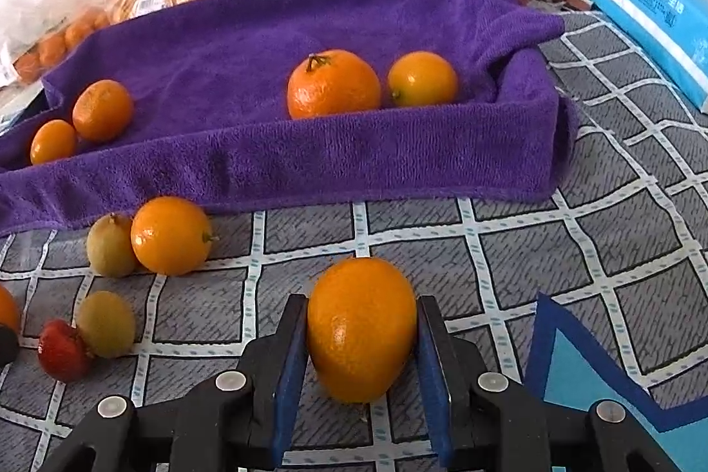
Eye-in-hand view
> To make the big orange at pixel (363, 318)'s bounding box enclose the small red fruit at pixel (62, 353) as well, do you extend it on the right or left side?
left
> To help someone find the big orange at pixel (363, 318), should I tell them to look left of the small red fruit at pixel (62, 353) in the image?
no
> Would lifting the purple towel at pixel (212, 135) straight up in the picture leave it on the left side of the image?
yes
